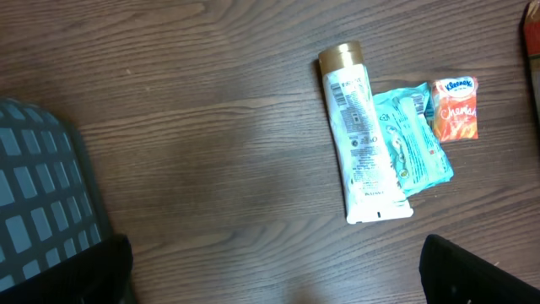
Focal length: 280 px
<question>Okay, how far behind the spot at (44, 247) does the spot at (35, 82) sit (cm)? Format: JSON</question>
<answer>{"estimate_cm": 12.2}</answer>
<question>Distance of the spot at (432, 45) relative to the spot at (196, 71) (cm)? Format: JSON</question>
<answer>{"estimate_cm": 29.5}</answer>
<question>is the spot at (463, 272) behind the spot at (404, 165) depth-wise
Format: JSON</question>
<answer>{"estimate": false}</answer>
<question>distance from camera to the spot at (432, 45) (cm)? Format: JSON</question>
<answer>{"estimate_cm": 33.9}</answer>
